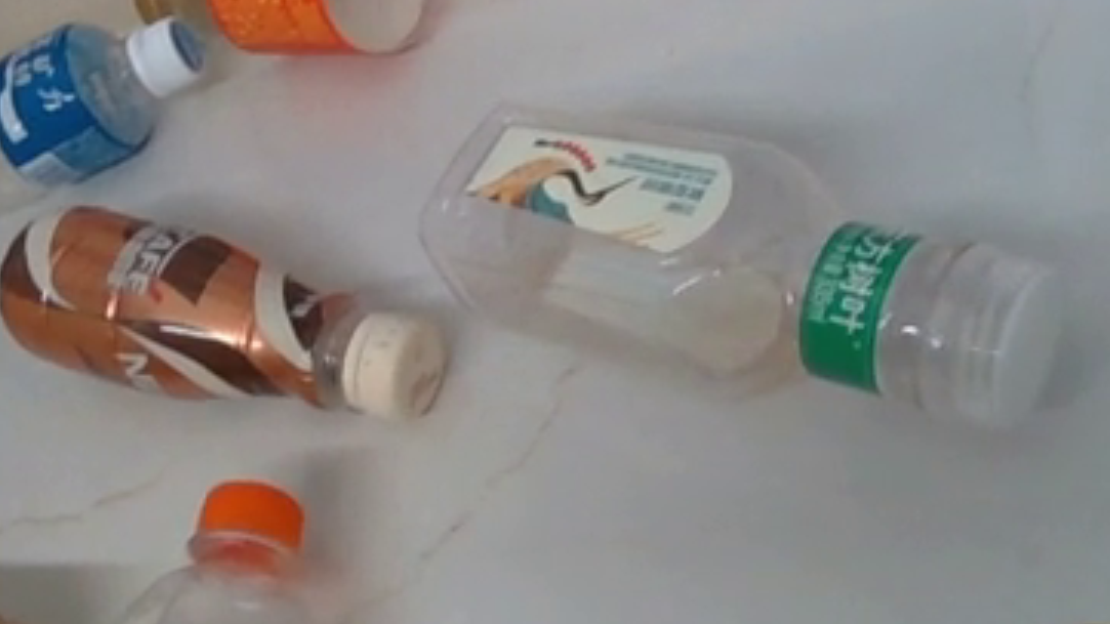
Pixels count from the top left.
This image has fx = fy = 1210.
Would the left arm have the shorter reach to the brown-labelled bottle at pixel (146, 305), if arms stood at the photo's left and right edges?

yes

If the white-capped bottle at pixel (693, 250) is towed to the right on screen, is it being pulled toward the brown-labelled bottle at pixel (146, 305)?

no

